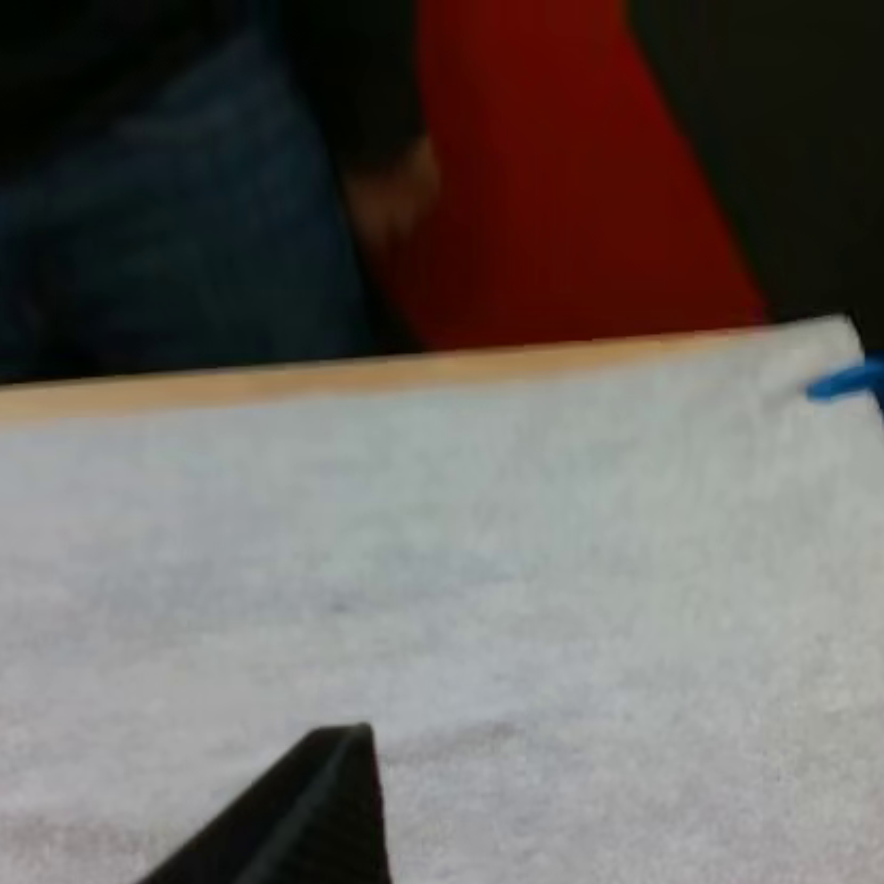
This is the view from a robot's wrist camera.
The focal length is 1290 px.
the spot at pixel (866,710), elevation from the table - 0.0 cm
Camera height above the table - 42.7 cm
